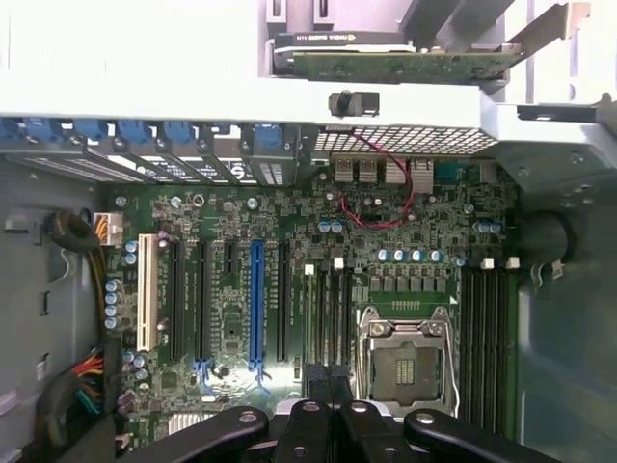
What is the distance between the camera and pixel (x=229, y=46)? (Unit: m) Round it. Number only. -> 0.31
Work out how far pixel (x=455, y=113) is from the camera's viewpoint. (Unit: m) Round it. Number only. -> 0.15
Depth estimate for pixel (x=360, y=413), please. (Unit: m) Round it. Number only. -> 0.11
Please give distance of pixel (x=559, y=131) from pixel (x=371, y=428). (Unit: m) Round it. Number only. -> 0.15
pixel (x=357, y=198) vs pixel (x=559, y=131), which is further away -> pixel (x=357, y=198)
